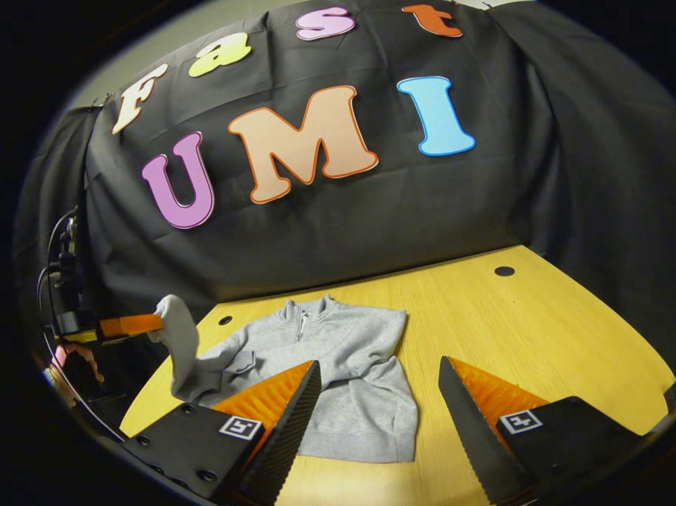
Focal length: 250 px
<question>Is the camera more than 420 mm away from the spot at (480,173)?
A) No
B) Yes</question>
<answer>B) Yes</answer>
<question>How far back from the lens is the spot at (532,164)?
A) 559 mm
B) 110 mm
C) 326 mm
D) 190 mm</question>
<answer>A) 559 mm</answer>
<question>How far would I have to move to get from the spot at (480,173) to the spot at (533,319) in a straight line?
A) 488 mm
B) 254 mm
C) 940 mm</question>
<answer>A) 488 mm</answer>
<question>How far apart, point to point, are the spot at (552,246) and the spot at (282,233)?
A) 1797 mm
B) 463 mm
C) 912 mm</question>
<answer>C) 912 mm</answer>
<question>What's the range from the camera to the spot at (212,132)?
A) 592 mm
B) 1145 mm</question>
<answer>A) 592 mm</answer>
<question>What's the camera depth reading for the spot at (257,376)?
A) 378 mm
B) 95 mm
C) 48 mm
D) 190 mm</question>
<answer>A) 378 mm</answer>
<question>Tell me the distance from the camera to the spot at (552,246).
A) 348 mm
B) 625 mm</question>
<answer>B) 625 mm</answer>
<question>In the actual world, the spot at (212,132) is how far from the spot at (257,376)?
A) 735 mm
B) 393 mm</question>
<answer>A) 735 mm</answer>
